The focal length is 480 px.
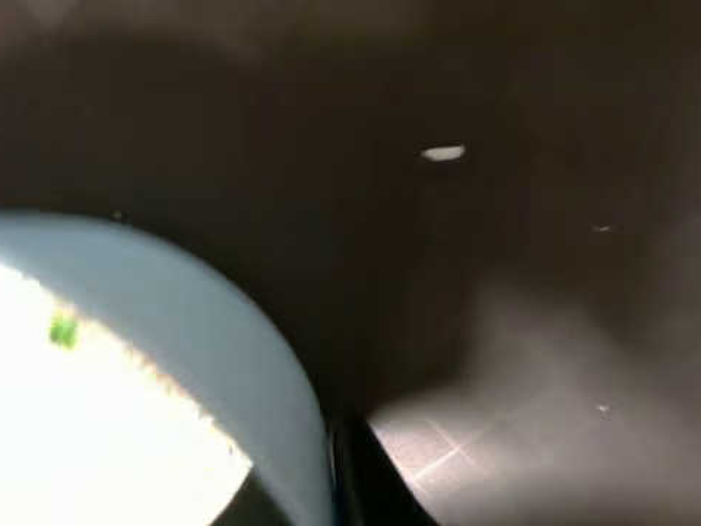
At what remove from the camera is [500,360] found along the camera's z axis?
3.60 inches

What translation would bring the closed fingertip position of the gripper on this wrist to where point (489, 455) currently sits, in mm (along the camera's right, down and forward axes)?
(35, 5, 2)

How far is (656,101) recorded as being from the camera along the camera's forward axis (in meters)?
0.077

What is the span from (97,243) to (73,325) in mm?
19

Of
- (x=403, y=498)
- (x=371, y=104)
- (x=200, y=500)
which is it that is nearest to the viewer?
(x=403, y=498)

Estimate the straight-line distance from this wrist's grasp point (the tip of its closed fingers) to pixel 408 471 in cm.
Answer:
2.2

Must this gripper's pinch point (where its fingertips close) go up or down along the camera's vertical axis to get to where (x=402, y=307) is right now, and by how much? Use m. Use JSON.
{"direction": "up", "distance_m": 0.025}

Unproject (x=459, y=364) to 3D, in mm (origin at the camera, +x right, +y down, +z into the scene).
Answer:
(21, 20, 93)

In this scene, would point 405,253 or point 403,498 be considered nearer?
point 403,498

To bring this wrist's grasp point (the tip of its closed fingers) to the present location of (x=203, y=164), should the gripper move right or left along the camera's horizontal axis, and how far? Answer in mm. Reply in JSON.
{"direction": "left", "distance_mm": 21}

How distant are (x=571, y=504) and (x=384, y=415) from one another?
42mm

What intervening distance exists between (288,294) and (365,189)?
0.083 feet

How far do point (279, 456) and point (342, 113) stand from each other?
0.186 feet

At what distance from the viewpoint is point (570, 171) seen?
8.1cm

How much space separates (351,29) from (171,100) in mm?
34

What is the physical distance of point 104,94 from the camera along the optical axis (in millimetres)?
84

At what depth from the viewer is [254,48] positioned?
3.14 inches

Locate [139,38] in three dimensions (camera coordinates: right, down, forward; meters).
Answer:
(-0.037, -0.039, 0.081)

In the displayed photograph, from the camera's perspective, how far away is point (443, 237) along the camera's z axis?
86 millimetres

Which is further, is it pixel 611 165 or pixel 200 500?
pixel 200 500

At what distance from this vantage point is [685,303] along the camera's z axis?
0.085 metres

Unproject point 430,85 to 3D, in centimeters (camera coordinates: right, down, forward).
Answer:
(1.3, -2.9, 7.9)

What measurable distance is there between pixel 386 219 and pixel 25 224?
0.073 metres

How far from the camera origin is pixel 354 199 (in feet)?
0.281

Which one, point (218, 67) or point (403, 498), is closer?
point (403, 498)

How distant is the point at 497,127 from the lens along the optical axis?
8.0 centimetres

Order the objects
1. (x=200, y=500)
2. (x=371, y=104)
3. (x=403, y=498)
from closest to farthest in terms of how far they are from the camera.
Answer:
(x=403, y=498) < (x=371, y=104) < (x=200, y=500)
